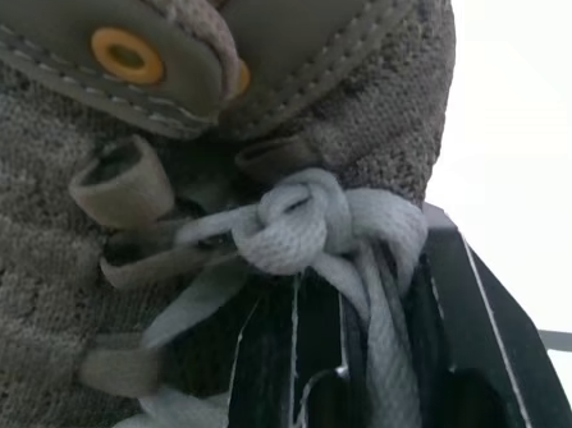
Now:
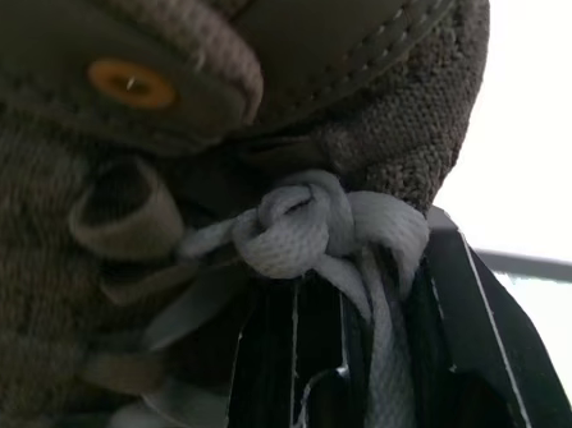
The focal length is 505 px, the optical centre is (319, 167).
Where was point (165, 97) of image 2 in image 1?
on the gripper
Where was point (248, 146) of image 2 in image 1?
moved
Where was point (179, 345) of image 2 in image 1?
on the gripper
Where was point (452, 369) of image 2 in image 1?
on the gripper
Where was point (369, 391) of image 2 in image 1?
on the gripper
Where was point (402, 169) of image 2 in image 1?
moved
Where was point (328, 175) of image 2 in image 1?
moved
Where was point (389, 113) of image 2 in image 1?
moved
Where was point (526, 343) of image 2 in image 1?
on the gripper
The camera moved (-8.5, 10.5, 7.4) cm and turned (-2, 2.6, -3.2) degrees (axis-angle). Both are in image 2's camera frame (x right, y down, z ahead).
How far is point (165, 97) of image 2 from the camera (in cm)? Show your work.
Same point in image 1: it moves with the camera, so can't triangulate
Depth by eye ≈ 5.9 cm
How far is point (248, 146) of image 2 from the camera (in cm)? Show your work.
Same point in image 1: it moved, so can't triangulate
Depth by eye ≈ 7.5 cm
